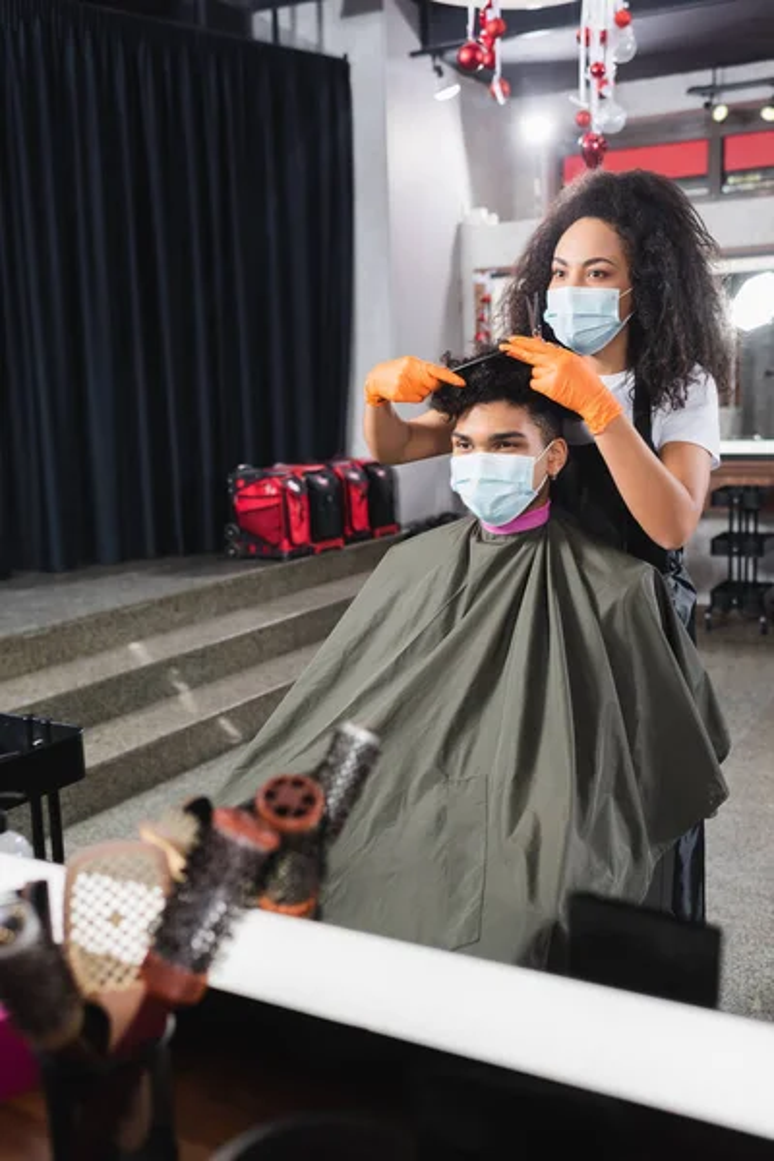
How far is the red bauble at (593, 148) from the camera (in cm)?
303.7
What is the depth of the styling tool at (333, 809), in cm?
66.1
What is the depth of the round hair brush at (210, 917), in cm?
61.2
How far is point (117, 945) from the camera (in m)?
0.638
